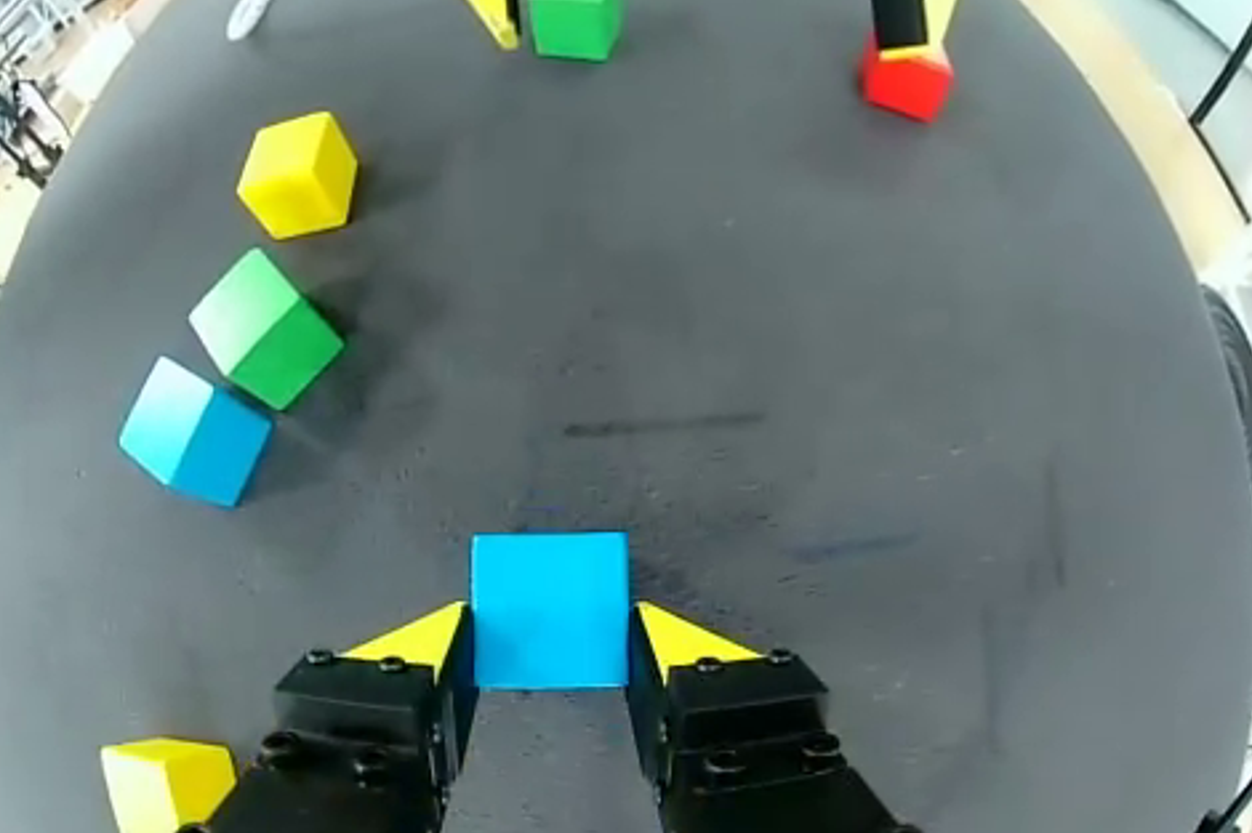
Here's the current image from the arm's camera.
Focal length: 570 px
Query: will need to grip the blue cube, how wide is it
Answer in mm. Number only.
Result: 29
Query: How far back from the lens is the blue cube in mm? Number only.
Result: 101
